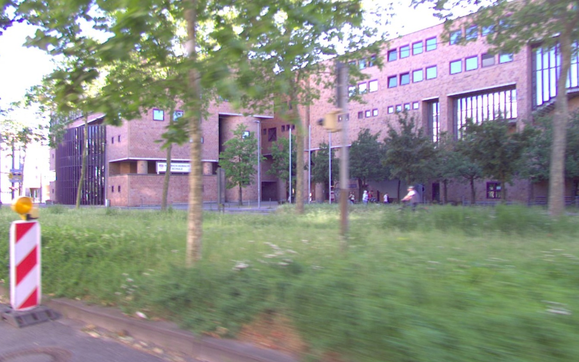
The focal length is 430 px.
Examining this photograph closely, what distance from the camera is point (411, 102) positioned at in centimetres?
5283

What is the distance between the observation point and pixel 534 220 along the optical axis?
12361mm

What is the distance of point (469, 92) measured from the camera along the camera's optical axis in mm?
47668

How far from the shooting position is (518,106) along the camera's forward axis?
144 feet

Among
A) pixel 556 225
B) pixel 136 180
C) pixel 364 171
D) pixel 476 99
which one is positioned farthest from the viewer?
pixel 136 180

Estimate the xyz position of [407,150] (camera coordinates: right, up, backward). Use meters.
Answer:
(7.67, 1.96, -28.00)

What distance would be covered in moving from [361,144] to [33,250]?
4625 cm

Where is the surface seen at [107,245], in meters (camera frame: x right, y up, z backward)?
(-3.19, -1.09, -7.44)

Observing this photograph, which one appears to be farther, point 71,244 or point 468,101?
point 468,101

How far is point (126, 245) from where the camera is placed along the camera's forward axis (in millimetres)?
7158

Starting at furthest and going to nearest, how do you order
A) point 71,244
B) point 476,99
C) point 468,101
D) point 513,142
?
1. point 468,101
2. point 476,99
3. point 513,142
4. point 71,244

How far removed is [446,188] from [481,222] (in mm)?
38041

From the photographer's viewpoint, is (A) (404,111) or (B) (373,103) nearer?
(A) (404,111)

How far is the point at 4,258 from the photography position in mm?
7068

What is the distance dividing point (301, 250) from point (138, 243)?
3023mm

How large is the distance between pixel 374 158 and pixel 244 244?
3396 centimetres

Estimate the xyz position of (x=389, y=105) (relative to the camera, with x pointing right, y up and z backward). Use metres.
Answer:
(12.82, 9.40, -55.20)

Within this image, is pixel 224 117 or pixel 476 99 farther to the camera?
pixel 224 117

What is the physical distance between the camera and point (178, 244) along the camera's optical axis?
7614 mm

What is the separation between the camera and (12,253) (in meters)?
7.75

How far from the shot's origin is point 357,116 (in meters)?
59.0

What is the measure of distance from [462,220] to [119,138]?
5304 centimetres

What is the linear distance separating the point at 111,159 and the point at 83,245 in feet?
186
